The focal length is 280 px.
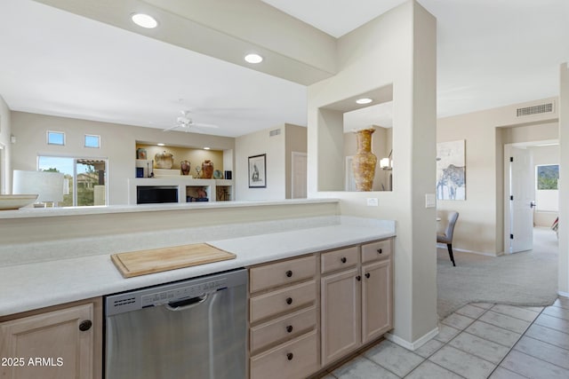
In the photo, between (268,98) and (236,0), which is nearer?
(236,0)

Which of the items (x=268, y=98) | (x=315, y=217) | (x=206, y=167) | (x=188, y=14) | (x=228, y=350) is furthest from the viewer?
(x=206, y=167)

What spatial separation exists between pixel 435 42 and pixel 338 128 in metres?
1.21

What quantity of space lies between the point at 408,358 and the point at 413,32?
2.54 m

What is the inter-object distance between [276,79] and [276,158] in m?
3.11

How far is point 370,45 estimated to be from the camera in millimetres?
2494

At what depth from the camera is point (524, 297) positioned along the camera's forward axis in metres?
3.17

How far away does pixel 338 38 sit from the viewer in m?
2.80

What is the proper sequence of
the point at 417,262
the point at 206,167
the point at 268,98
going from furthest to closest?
the point at 206,167 → the point at 268,98 → the point at 417,262

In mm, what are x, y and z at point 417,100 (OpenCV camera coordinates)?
(1075, -719, 2225)

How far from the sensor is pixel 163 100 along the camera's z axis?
15.6ft

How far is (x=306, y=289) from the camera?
174 centimetres

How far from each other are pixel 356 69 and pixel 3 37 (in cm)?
353

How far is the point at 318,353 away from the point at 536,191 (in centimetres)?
1047

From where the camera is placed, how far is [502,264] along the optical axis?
4535 mm

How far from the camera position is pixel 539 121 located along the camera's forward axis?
475cm

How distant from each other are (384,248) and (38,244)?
2263 mm

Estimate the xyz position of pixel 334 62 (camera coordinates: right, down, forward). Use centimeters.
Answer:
(51, -129, 279)

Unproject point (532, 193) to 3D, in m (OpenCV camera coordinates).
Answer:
(5.26, 0.08, 5.84)

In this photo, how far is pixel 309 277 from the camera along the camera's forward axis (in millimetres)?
1761

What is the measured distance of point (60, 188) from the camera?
91.5 inches

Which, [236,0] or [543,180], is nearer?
[236,0]

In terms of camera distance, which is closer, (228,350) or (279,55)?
(228,350)
